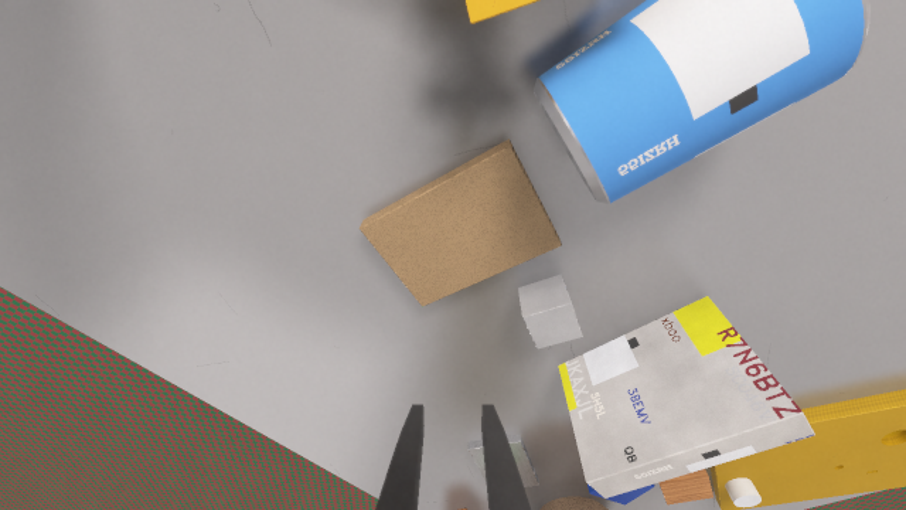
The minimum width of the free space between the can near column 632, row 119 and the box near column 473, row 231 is 2.5cm.
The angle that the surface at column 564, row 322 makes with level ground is 0°.
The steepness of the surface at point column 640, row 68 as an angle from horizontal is 38°.
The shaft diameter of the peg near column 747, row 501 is 2.6cm.
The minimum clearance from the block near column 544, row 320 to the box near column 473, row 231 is 2.8cm.
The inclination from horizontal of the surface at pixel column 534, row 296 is 90°.
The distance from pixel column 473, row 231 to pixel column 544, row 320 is 8.2cm.
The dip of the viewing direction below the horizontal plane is 57°.
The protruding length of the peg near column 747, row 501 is 1.7cm.
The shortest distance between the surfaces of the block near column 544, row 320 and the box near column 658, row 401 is 5.2cm.
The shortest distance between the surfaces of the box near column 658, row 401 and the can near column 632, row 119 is 14.3cm.
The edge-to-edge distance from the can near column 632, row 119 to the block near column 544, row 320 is 8.0cm.
